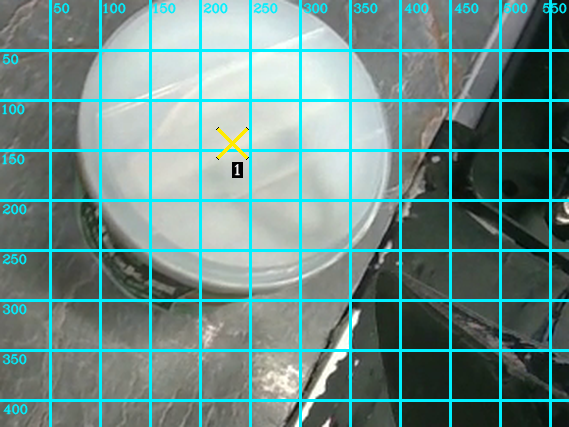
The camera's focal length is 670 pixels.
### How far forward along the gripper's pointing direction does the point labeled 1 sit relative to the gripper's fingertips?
1.8 cm

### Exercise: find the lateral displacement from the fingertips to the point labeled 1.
1.1 cm right

